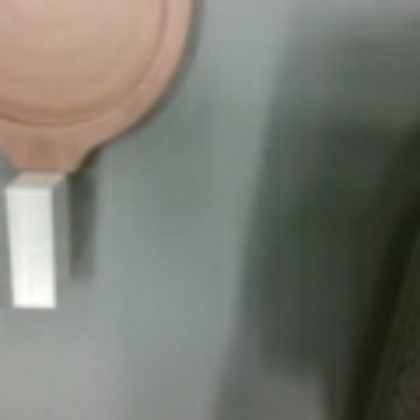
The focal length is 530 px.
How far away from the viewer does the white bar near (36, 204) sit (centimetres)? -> 23.9 centimetres.
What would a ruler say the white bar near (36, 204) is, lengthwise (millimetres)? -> 63 millimetres.
